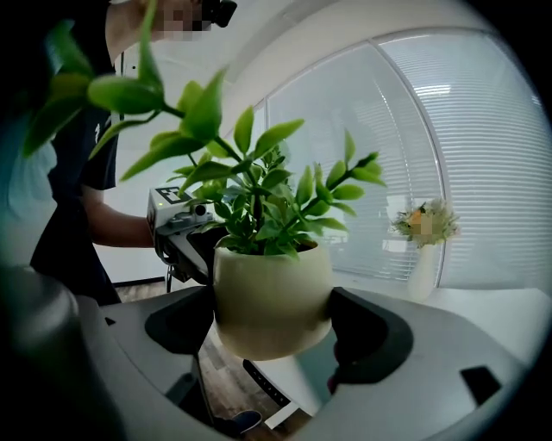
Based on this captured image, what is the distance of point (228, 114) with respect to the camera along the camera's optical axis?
166.5 cm

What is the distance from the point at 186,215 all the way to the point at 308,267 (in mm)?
175

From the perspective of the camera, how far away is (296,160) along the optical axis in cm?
87.8

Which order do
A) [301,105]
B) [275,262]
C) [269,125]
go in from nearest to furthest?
1. [275,262]
2. [301,105]
3. [269,125]

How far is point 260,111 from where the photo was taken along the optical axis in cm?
112.4

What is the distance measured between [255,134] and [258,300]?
5.066 feet

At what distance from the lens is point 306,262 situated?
0.066 m

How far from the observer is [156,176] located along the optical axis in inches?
70.22

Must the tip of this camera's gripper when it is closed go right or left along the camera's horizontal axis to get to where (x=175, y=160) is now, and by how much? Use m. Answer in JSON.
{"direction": "left", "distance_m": 1.728}

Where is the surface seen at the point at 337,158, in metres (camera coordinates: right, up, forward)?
(0.378, 0.381, 0.663)

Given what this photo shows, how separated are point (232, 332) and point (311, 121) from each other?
107.3cm

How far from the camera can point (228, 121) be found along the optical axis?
167.0 cm

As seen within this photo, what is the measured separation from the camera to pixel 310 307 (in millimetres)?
64

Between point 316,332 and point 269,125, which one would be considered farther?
point 269,125

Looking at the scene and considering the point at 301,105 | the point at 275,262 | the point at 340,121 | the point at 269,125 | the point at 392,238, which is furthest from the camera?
the point at 269,125

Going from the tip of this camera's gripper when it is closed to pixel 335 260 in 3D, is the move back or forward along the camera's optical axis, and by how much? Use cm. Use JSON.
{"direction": "forward", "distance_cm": 62.4}

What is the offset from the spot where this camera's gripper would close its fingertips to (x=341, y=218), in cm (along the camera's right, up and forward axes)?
(39.7, 8.5, 58.3)

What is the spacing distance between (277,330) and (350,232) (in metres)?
0.735

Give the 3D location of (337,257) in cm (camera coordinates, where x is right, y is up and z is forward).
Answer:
(39.0, -20.5, 71.8)

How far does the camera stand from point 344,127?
59.8 centimetres

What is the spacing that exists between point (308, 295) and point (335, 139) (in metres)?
0.876

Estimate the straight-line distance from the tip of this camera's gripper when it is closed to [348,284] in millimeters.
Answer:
538

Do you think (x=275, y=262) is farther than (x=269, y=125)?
No

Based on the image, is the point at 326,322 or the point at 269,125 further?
the point at 269,125

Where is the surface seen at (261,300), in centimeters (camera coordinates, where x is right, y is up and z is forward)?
(-0.6, -3.9, 6.0)

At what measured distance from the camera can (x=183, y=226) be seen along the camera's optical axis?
0.157 metres
